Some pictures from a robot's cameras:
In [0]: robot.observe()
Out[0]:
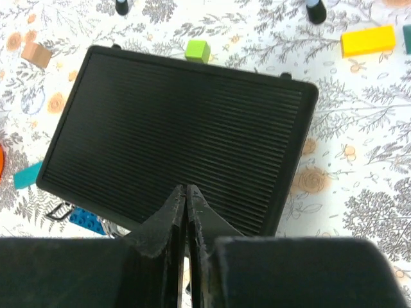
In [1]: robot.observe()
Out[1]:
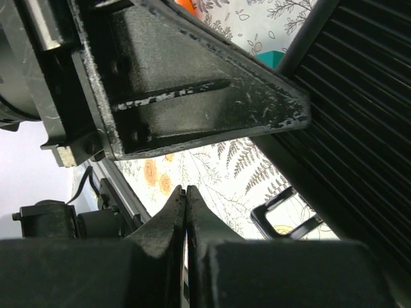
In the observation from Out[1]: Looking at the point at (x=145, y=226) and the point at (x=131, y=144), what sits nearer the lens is the point at (x=145, y=226).
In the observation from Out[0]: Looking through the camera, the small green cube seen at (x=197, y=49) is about 36.3 cm away.
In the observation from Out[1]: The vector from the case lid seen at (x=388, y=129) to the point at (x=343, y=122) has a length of 1.5 cm.
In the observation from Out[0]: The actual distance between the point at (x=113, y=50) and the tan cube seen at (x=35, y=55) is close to 18.7 cm.
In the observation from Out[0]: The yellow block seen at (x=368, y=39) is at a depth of 32.3 cm.
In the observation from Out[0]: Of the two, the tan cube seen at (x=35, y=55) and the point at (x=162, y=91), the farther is the tan cube seen at (x=35, y=55).
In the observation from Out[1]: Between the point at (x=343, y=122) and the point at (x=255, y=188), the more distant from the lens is the point at (x=255, y=188).
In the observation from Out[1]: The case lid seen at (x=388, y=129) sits 9.9 cm from the camera.
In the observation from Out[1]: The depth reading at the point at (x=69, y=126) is 10.9 cm.
